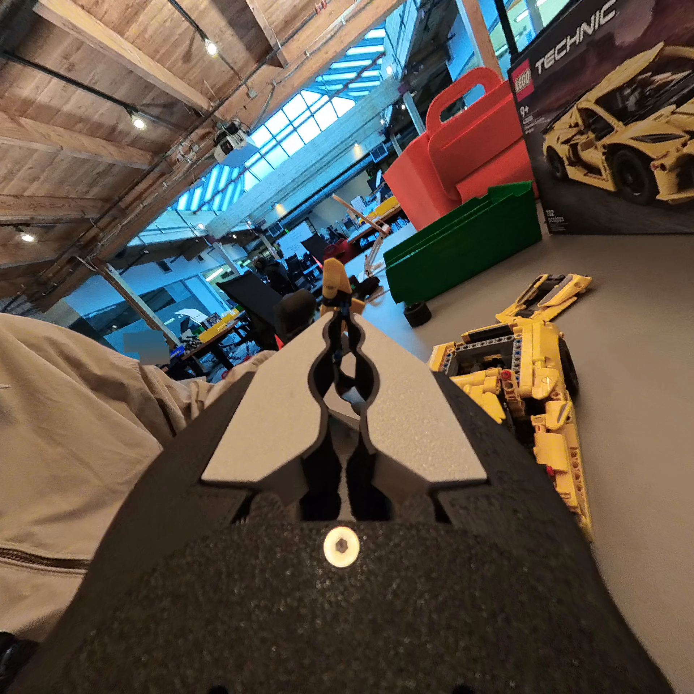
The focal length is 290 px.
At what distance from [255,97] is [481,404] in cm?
585.5

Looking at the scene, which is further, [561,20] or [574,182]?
[574,182]

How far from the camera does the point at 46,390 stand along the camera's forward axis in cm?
31.2

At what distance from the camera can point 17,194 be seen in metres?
3.652

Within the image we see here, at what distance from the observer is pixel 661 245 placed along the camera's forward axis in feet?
1.087

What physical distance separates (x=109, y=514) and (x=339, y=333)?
33.7cm

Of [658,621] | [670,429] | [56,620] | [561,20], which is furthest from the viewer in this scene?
[561,20]

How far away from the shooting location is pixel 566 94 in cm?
36.3

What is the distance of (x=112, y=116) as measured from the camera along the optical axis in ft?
11.647

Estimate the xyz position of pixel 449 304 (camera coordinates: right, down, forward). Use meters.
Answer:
(0.183, -0.075, 0.519)

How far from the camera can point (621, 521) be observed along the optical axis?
0.529ft

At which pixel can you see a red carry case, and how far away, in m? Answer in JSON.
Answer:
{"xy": [462, 150], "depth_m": 0.649}

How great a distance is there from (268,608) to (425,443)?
4.5 cm

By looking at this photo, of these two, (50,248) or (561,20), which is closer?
(561,20)

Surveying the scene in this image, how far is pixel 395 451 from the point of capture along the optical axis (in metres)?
0.070

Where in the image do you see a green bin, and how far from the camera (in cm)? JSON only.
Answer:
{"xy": [462, 244], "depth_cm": 53.2}

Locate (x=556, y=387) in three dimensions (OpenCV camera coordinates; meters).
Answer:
(0.145, 0.028, 0.202)

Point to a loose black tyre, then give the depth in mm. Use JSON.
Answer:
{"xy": [417, 313], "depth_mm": 506}

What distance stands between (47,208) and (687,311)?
6.003 m

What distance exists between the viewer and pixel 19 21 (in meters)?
1.836
